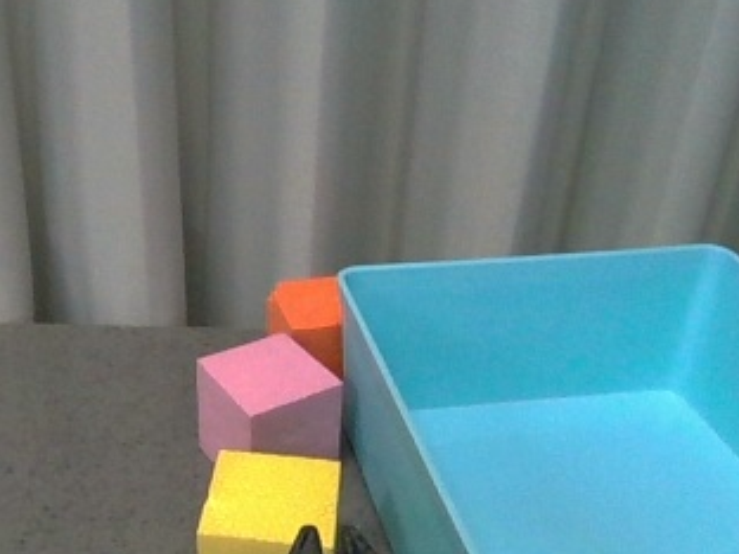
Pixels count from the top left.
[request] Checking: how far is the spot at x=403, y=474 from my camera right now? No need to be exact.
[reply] Around 44 cm.
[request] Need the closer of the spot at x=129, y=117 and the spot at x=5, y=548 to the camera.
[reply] The spot at x=5, y=548.
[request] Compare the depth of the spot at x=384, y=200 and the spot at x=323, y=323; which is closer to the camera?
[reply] The spot at x=323, y=323.
